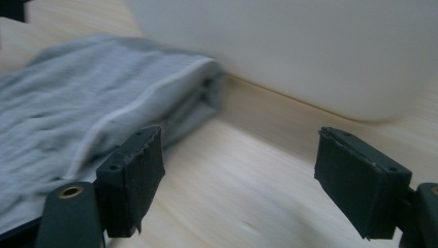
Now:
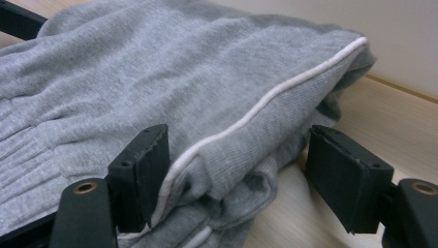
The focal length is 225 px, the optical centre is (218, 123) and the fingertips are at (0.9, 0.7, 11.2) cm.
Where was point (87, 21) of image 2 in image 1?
[62, 54]
